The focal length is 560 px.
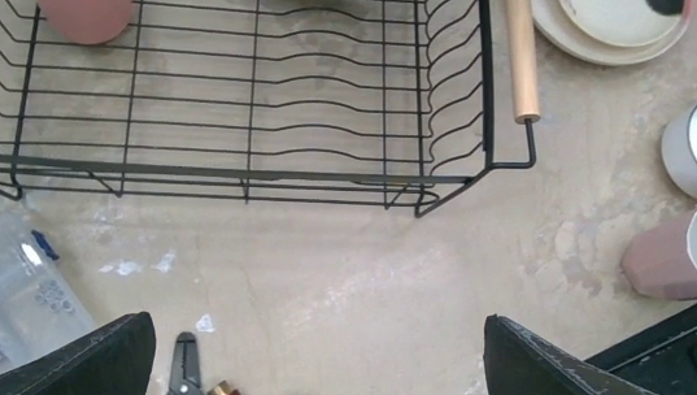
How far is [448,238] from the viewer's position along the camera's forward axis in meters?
0.569

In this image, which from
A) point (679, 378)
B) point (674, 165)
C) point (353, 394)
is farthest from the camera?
point (674, 165)

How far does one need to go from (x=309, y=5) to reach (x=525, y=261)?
13.92 inches

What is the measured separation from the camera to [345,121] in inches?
23.09

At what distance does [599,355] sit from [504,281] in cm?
12.0

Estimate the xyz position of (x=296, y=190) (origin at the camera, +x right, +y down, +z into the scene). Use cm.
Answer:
(-5.2, -0.7, 56.4)

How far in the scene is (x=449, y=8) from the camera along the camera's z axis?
648 millimetres

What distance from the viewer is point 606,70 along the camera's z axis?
650 millimetres

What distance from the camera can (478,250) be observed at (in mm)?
570

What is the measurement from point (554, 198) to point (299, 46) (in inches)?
12.42

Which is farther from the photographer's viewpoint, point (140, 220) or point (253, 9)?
point (253, 9)

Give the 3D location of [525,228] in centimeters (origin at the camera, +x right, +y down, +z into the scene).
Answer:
(18.3, 3.2, 58.3)

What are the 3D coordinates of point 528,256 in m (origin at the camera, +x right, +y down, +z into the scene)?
(0.185, 0.061, 0.575)

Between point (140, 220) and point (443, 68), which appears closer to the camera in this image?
point (140, 220)

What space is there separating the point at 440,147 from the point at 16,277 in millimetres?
420

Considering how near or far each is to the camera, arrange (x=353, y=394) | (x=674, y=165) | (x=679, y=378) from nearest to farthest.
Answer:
(x=353, y=394) < (x=679, y=378) < (x=674, y=165)

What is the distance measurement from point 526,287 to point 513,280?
0.015 metres

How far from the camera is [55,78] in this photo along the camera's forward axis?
22.03 inches

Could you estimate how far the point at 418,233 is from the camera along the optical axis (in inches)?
22.32

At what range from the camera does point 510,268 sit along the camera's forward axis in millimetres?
568

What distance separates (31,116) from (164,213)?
0.161 metres

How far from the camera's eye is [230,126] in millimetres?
568

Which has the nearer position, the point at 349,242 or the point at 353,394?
the point at 353,394
